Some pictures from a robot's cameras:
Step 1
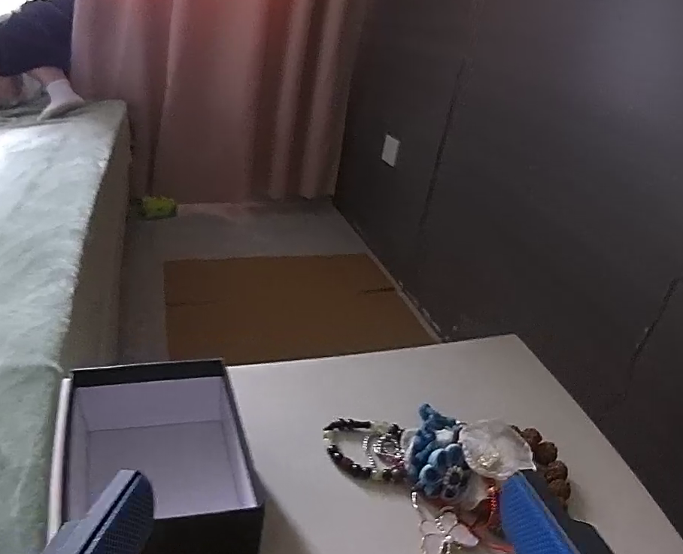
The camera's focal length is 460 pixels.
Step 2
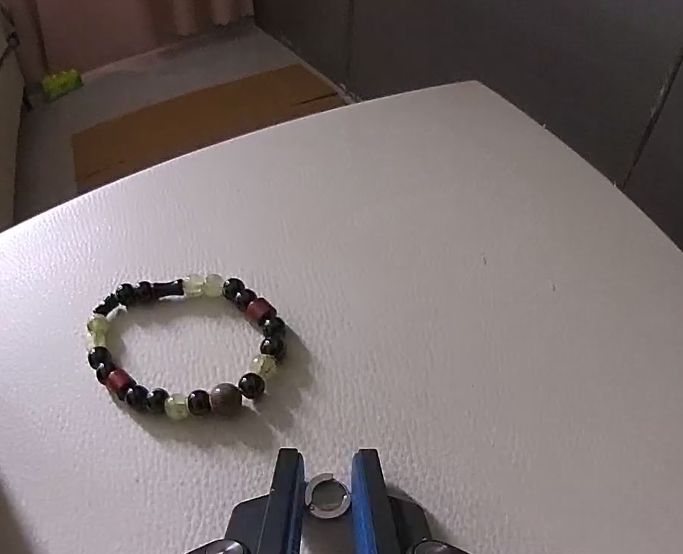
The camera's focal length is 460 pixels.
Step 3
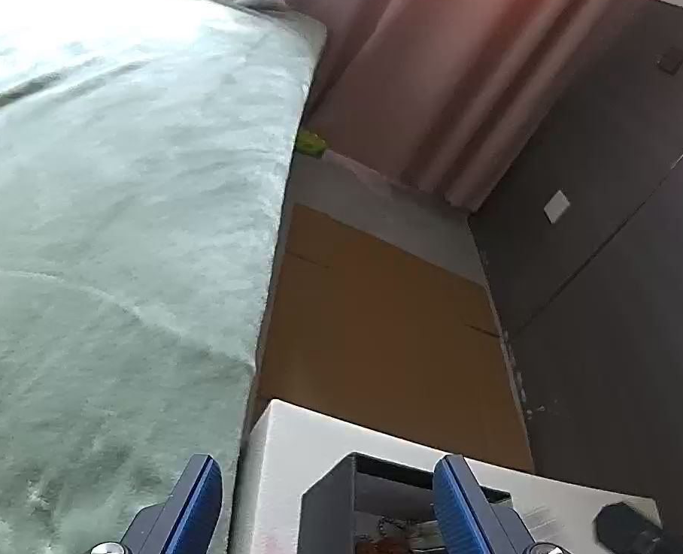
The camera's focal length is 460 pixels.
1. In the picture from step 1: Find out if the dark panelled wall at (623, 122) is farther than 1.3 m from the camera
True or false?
false
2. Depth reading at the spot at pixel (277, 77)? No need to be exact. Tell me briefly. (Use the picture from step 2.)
Its depth is about 1.2 m.
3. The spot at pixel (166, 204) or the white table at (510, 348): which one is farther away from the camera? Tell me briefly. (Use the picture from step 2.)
The spot at pixel (166, 204), by depth.
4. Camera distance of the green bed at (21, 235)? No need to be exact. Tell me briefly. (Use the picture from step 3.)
I'd say 0.3 m.
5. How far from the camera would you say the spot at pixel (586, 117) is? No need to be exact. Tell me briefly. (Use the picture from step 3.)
Approximately 1.3 m.
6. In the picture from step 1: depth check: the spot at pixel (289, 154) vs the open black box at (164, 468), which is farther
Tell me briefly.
The farther one is the spot at pixel (289, 154).
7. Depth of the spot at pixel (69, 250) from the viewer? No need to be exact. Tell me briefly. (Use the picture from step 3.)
Somewhere near 0.3 m.
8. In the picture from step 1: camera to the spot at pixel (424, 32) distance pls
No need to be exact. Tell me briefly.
Depth: 1.2 m.
